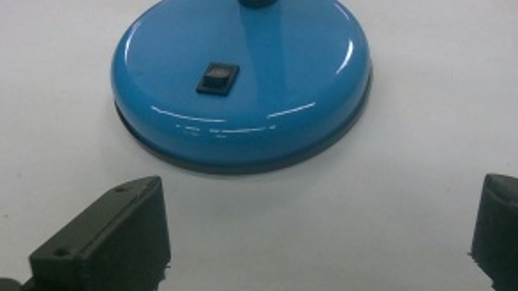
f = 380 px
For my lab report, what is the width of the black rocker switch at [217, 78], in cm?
1.4 centimetres
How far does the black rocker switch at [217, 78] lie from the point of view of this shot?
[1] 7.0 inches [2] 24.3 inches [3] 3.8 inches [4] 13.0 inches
1
